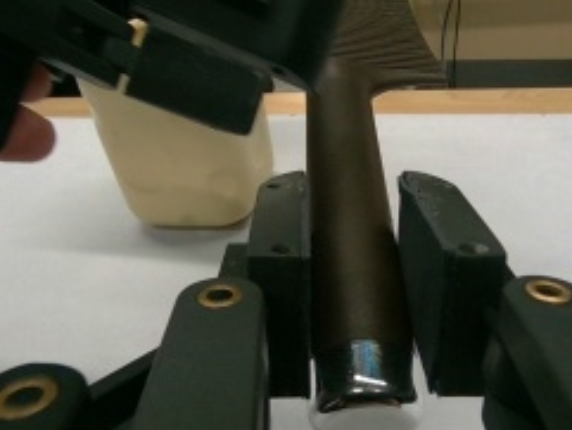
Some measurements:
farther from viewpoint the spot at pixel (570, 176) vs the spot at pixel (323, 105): the spot at pixel (570, 176)
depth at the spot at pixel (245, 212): 31 centimeters
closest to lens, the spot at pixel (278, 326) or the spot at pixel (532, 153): the spot at pixel (278, 326)
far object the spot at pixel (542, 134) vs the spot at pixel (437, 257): the spot at pixel (542, 134)
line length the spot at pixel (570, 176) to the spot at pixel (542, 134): 6 centimeters
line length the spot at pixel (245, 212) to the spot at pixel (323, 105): 19 centimeters
